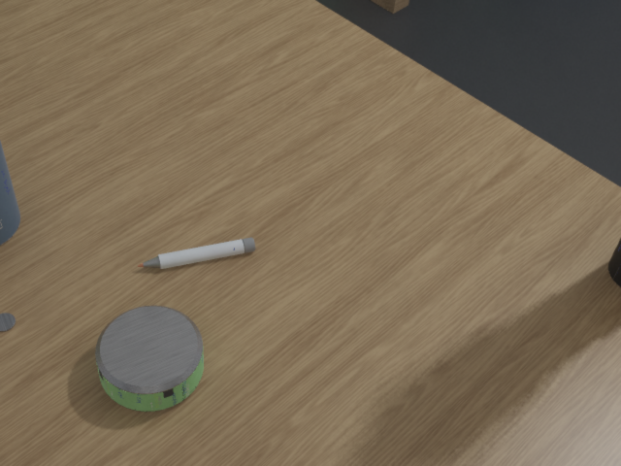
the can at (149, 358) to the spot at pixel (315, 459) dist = 15.2 centimeters.
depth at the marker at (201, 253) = 80.1 centimeters.
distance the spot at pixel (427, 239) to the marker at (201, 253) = 21.6 centimeters.
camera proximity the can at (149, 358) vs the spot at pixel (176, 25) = The can at (149, 358).
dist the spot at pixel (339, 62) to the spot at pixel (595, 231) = 35.1 centimeters.
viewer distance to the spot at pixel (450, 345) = 76.4 centimeters.
